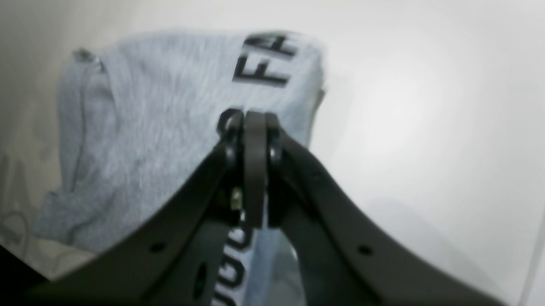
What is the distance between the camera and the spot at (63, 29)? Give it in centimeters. Approximately 30.9 centimeters.
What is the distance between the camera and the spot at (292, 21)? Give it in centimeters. Approximately 21.1 centimeters.
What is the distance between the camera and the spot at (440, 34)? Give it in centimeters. Approximately 17.7 centimeters.
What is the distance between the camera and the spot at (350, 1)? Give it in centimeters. Approximately 19.7 centimeters.
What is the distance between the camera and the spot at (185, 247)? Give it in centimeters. Approximately 5.7 centimeters.
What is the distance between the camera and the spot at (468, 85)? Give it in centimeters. Approximately 17.0 centimeters.
